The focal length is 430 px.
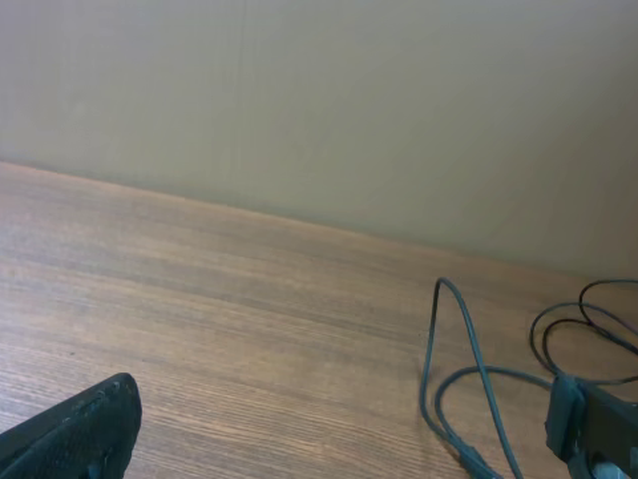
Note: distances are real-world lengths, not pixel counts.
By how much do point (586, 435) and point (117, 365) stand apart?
0.344m

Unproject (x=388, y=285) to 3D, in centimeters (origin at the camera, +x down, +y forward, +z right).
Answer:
(5.4, 50.7, 8.4)

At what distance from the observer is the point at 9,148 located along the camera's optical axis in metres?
0.693

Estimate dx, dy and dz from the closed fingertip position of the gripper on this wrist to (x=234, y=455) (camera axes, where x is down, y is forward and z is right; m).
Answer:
(0.107, 0.193, -0.062)

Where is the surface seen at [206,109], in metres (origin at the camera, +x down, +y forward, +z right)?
(-0.182, 0.618, -0.156)

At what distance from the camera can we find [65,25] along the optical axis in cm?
60.1

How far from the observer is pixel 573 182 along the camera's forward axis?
1.874ft

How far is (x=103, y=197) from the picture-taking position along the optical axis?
62.1cm

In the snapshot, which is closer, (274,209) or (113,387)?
(113,387)

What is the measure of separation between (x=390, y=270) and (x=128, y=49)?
0.461m

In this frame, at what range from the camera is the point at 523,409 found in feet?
1.152

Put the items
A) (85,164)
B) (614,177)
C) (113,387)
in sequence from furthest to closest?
(85,164) > (614,177) > (113,387)

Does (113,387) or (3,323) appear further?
(3,323)

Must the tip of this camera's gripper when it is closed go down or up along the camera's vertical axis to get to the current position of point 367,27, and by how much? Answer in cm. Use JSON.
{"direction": "up", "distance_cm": 30.2}

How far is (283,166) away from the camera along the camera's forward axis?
2.079ft

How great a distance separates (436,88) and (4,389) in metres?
0.536

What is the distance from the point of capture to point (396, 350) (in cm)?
40.2

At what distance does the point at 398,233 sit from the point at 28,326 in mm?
460

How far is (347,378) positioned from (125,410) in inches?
11.44

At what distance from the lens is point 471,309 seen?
48.4 centimetres

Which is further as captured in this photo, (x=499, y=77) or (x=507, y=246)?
(x=507, y=246)

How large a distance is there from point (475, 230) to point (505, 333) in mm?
212

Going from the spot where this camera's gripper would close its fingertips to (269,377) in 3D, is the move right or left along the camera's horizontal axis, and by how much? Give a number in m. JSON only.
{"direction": "left", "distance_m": 0.046}

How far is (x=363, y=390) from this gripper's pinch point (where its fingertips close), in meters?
0.274

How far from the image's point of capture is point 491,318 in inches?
18.57

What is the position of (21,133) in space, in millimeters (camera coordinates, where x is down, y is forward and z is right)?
(-160, 680, -446)

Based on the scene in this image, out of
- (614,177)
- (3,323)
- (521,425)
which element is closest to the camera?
(521,425)
